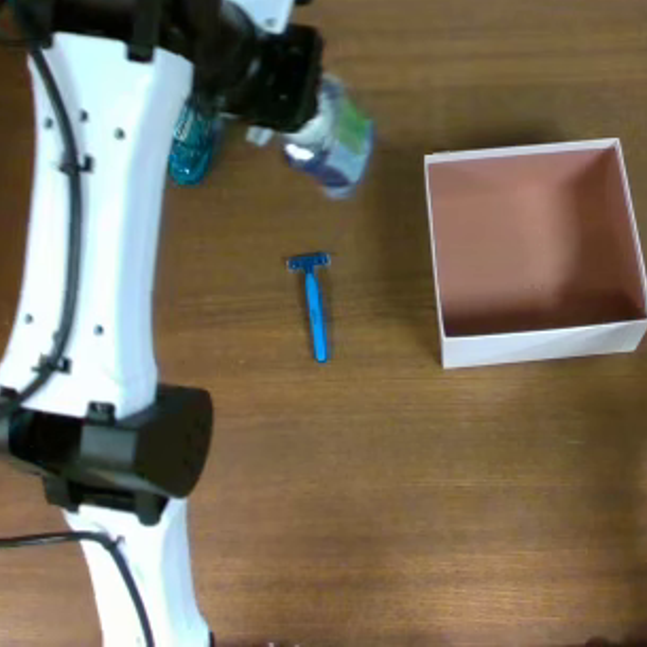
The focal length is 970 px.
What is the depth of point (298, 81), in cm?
61.0
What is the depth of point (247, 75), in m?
0.583
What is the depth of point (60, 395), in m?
0.460
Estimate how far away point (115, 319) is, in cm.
46.1
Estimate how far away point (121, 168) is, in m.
0.451
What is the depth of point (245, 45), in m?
0.567
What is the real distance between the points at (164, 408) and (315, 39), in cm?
24.9
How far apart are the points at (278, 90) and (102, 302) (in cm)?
20.9
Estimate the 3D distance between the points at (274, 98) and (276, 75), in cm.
1.5
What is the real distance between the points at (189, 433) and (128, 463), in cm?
7.6
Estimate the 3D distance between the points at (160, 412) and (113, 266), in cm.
8.7
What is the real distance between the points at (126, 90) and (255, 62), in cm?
14.8
